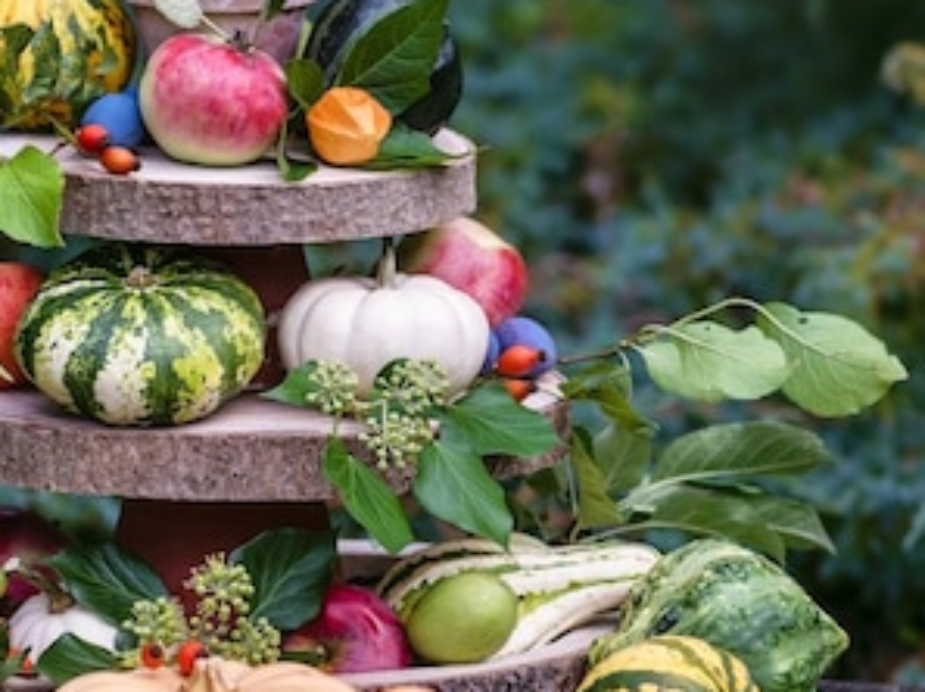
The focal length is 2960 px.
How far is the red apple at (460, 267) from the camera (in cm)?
284.4
